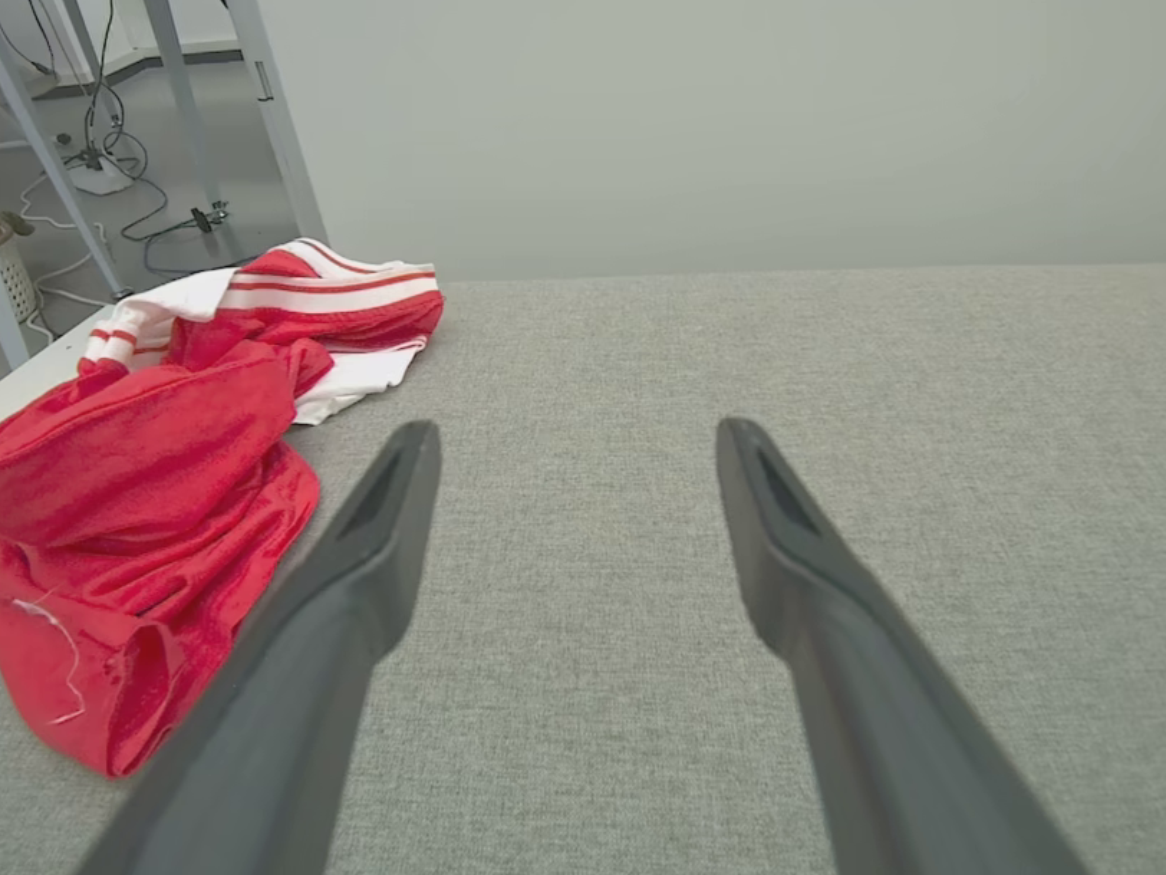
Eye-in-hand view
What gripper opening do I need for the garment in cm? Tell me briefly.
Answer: 10.8 cm or so.
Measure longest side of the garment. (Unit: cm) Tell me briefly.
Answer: I'd guess 23.8 cm.
